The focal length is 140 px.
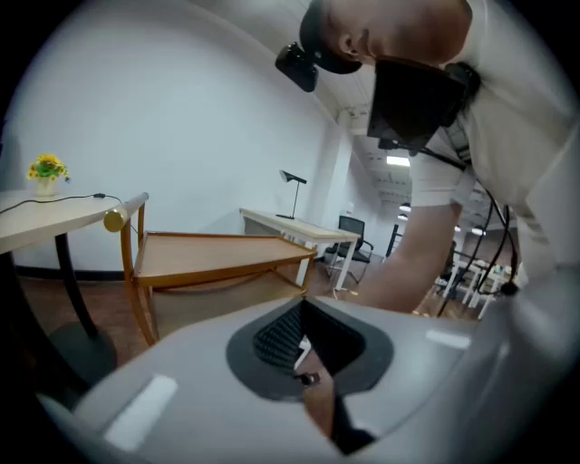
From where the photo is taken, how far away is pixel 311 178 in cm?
195.8

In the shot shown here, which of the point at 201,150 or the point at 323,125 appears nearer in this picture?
the point at 201,150

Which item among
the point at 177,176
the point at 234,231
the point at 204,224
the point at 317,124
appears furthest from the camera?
the point at 317,124

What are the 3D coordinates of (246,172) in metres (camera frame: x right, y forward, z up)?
(-0.445, 1.263, 0.587)

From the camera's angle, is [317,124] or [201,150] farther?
[317,124]

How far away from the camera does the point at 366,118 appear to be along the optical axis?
1.643 meters

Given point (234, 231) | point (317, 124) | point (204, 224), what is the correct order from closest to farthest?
point (204, 224), point (234, 231), point (317, 124)

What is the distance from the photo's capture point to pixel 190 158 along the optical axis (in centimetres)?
87.3

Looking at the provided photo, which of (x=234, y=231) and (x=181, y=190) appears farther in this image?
(x=234, y=231)

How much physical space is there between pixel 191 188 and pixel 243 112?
848 mm

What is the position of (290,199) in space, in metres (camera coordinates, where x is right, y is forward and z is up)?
(-0.017, 1.771, 0.418)

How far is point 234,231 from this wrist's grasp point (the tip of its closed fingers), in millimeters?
1369

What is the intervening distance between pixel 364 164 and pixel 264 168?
341.3 cm

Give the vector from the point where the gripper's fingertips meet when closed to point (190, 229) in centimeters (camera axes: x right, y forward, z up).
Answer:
(-90.0, 94.0, 6.9)

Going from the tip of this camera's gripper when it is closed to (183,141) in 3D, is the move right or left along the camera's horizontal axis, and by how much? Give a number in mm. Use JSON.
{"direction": "left", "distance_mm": 845}

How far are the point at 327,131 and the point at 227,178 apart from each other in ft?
5.961

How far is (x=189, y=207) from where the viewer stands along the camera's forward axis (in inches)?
39.21

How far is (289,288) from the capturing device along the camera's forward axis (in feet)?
1.934

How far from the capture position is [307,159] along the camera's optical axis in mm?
1791

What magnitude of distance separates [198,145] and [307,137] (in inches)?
54.88

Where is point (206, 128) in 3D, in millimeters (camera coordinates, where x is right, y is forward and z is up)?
(-705, 858, 853)

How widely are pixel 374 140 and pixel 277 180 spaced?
277.2cm

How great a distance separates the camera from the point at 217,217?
1.188m

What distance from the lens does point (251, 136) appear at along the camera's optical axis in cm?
115.9

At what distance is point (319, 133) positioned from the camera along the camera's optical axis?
70.83 inches

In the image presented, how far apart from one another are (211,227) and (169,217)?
0.379 metres
